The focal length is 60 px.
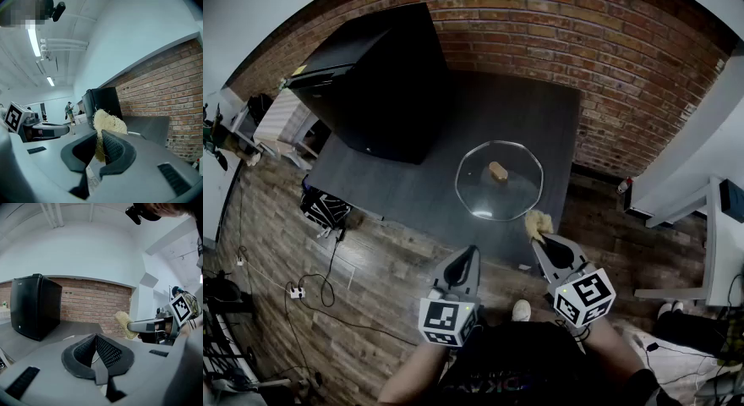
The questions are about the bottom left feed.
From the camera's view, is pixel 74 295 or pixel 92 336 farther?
pixel 74 295

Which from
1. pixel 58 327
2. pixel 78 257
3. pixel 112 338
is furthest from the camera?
pixel 78 257

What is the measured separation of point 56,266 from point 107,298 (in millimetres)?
935

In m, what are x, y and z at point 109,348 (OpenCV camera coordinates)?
(0.012, 0.061, 0.072)

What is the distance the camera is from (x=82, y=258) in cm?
71.6

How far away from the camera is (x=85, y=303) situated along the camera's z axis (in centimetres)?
89.8

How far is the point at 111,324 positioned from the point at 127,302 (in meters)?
0.499

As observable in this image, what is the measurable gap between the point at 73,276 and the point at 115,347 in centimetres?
90.9

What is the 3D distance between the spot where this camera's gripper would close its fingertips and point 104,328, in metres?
0.945

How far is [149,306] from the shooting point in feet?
3.149

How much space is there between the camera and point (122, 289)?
3.427ft

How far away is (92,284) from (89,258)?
40.0cm

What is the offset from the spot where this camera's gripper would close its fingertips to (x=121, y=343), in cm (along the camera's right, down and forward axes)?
(2.9, -0.2, -4.2)

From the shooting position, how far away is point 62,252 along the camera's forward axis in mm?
633

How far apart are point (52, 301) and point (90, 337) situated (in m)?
0.565

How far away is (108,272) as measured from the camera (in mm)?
826

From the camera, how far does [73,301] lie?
851 millimetres

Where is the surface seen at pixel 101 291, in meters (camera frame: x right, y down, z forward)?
(0.005, -0.216, 0.953)

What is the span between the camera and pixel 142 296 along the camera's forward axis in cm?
92.6

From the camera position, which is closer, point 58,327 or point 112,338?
point 112,338

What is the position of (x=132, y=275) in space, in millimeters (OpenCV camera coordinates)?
(547, -515, 938)

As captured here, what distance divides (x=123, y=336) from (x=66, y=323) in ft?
3.468

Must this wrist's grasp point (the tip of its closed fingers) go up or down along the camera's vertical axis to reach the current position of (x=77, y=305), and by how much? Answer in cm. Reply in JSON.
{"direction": "up", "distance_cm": 4.3}

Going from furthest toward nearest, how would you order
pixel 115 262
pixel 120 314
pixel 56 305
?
1. pixel 115 262
2. pixel 56 305
3. pixel 120 314

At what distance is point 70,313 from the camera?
84.2 centimetres

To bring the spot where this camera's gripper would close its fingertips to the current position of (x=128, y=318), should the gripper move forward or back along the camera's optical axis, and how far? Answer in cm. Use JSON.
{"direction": "forward", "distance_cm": 7.3}

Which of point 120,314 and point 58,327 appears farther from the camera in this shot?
point 58,327
